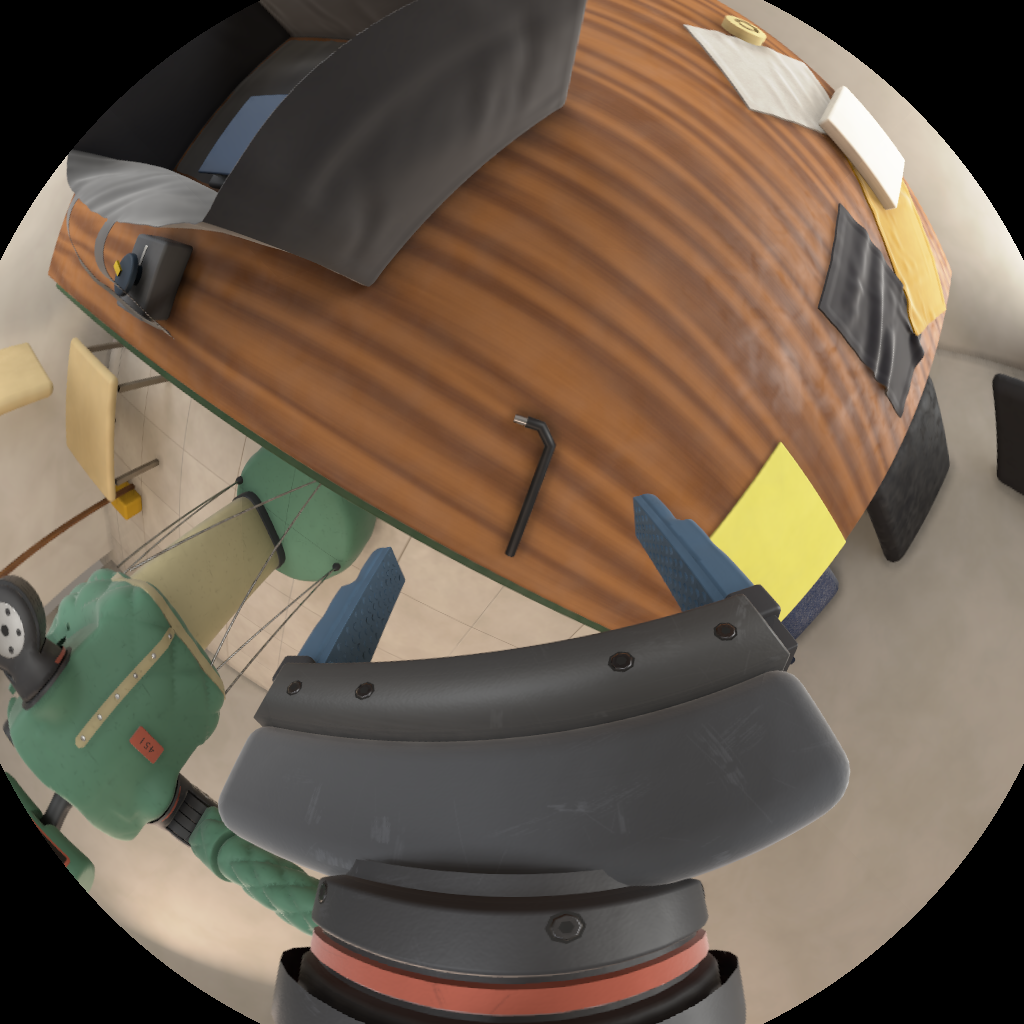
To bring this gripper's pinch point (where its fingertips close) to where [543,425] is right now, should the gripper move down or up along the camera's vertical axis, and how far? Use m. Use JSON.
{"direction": "up", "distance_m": 0.096}

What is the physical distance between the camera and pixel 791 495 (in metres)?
0.351

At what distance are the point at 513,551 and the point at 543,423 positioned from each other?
14.2 centimetres

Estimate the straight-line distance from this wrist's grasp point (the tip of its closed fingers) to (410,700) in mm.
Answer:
101

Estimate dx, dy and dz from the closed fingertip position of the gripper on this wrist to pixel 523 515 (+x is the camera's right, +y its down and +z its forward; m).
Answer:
(0.012, -0.010, 0.205)

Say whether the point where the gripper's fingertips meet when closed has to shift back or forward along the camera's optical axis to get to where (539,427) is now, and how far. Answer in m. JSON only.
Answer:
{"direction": "forward", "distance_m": 0.167}

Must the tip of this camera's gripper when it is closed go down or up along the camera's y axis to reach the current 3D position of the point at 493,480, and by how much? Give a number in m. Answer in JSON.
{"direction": "up", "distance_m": 0.046}

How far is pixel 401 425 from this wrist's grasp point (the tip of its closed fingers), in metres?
0.233

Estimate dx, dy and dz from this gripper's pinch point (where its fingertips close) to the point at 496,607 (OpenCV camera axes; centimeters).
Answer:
(-6.3, 37.4, 120.4)

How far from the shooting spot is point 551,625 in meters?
1.397

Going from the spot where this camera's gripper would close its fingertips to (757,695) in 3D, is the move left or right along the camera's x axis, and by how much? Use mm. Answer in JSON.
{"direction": "right", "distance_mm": 38}

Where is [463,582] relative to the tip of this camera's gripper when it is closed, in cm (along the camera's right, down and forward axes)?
(-18.8, 26.0, 115.3)

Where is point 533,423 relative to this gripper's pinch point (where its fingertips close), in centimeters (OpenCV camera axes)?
(2.0, -9.7, 16.6)

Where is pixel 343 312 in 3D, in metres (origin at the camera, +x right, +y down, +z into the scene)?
(-0.171, -0.202, 0.278)

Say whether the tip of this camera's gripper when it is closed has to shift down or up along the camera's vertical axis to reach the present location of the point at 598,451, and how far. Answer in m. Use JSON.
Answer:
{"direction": "up", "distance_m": 0.075}

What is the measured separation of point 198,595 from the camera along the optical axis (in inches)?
23.84

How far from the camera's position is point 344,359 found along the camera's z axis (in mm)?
299

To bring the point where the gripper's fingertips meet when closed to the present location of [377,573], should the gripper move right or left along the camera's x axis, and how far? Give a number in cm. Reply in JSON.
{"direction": "left", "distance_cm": 5.6}
